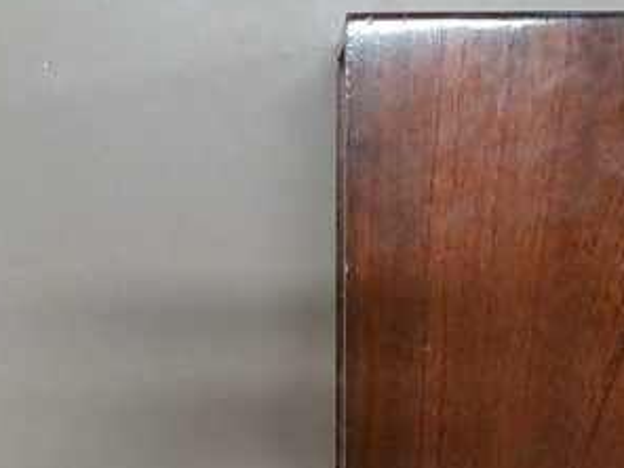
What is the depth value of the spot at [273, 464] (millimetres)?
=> 618 millimetres
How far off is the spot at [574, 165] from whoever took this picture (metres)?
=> 0.370 metres
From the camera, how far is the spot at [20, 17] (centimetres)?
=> 56.7 centimetres
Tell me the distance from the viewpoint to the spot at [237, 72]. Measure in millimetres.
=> 573 millimetres
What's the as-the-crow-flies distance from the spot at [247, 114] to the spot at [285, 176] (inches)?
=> 2.0 inches
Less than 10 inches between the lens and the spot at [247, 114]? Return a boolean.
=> false
